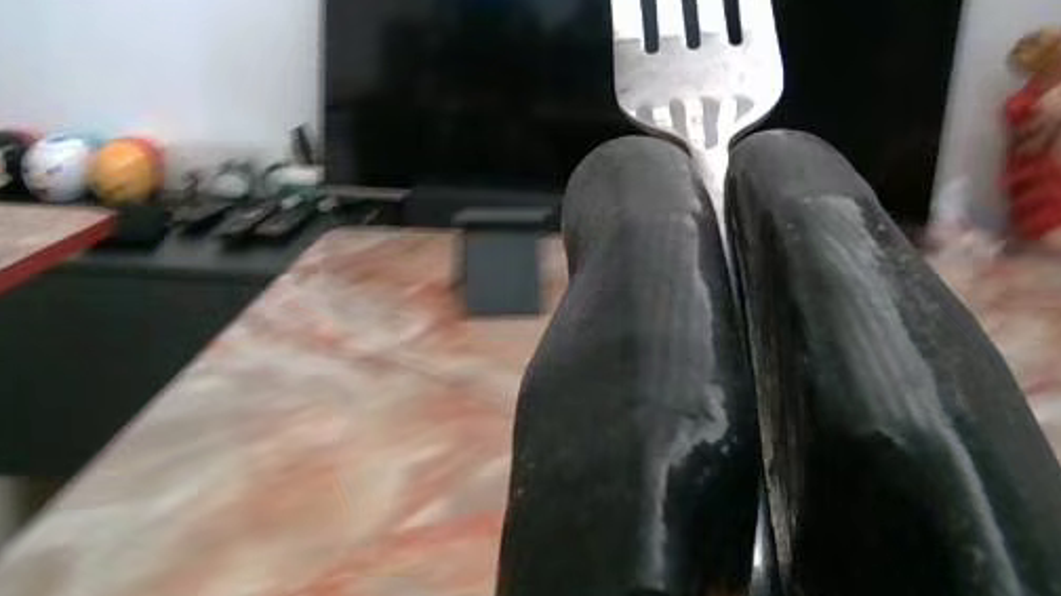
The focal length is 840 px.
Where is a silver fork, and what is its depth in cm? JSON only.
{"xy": [697, 95], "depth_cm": 11.1}
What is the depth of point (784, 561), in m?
0.069
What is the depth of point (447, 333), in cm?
61.9
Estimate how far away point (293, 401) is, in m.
0.501
